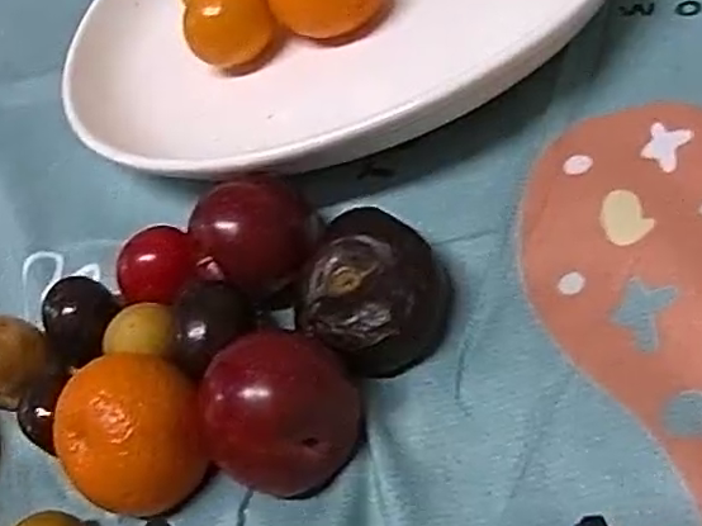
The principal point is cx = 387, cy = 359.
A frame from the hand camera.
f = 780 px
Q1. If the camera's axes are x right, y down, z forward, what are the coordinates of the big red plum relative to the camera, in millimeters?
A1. (-24, 22, 184)

